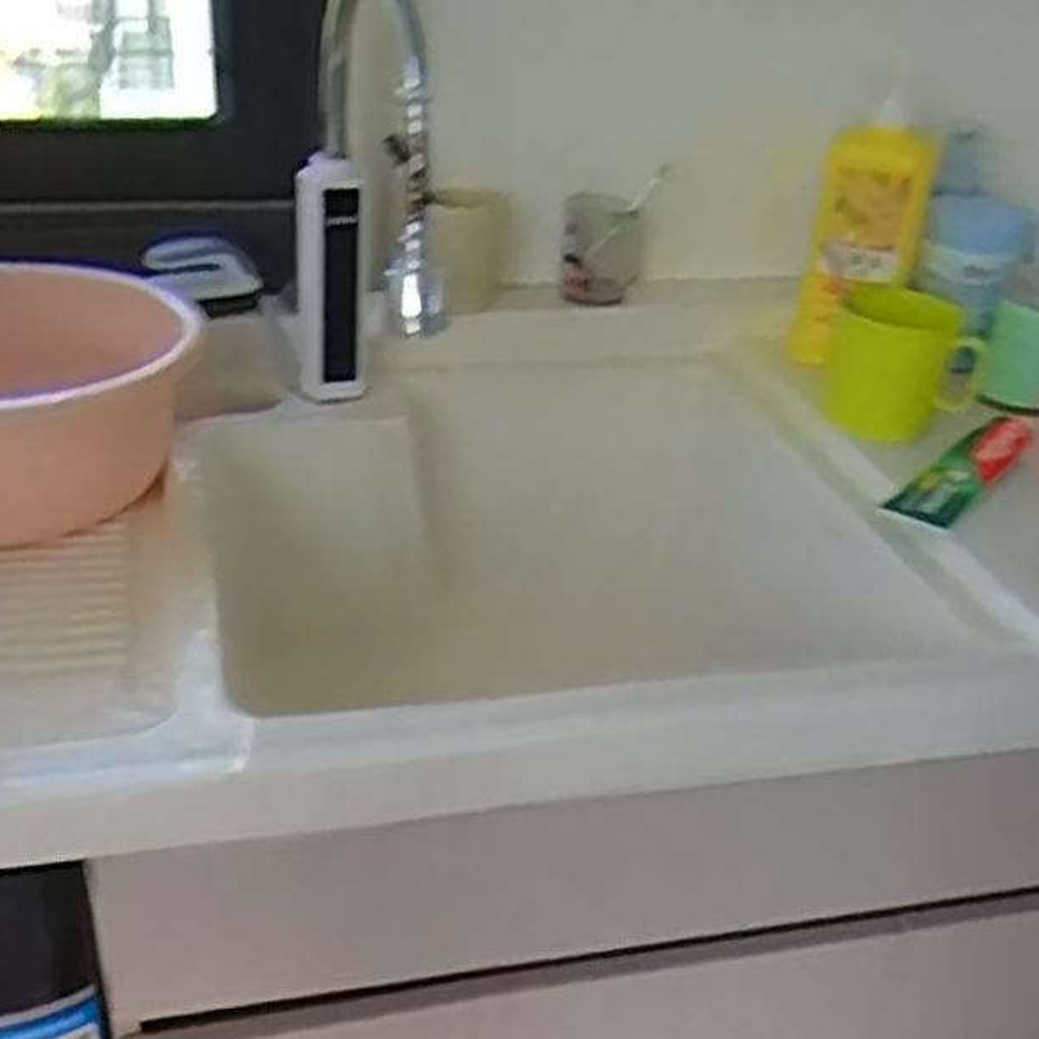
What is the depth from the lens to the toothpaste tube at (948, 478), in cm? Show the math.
Edges: (910, 521), (1029, 419)
Physical size across the line of sight ≈ 12.6 cm
Apparent size = √((1029 − 910)² + (521 − 419)²) = 157 px
Focal length ≈ 1210 px
Distance from the camera = focal length × physical size / apparent size = 1210 × 12.6 / 157 = 97.1 cm
